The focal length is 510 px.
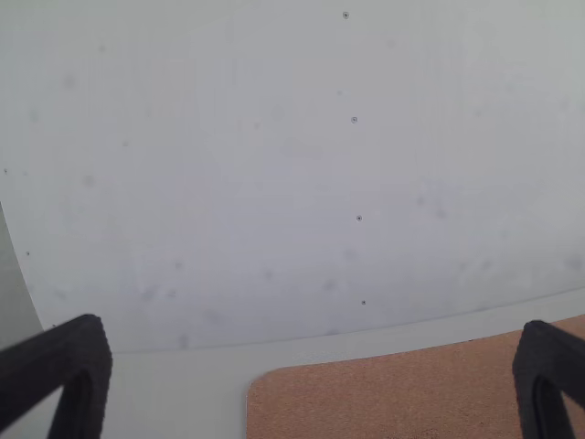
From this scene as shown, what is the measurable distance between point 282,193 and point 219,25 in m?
0.262

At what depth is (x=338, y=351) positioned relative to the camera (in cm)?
48.3

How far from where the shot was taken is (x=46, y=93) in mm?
638

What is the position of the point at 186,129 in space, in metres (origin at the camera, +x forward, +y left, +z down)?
(0.683, 0.182, -0.140)

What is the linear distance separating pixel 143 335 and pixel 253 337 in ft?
0.638

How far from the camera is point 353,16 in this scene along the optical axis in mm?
634

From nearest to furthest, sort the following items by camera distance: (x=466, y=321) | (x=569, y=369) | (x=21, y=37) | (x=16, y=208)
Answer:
(x=569, y=369)
(x=466, y=321)
(x=21, y=37)
(x=16, y=208)

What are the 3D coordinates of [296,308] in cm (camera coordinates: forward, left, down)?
(81.0, 3.0, 12.9)

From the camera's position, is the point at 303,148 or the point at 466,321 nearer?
the point at 466,321

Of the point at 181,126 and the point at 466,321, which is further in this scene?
the point at 181,126

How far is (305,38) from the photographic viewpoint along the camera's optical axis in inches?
25.34

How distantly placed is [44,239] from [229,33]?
45.1cm

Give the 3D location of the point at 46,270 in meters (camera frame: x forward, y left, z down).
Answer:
(0.754, 0.465, 0.072)

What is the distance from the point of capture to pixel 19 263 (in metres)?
0.746

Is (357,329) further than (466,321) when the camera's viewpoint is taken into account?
Yes

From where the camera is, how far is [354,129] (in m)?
0.700

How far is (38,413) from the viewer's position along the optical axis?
1.292 ft

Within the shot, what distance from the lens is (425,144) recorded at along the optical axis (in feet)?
2.346

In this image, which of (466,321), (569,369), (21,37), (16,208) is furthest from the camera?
(16,208)

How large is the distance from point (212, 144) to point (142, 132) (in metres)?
0.107

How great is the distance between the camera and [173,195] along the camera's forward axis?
721 mm

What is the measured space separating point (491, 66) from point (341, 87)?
0.752 feet

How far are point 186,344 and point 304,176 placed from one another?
0.357 meters
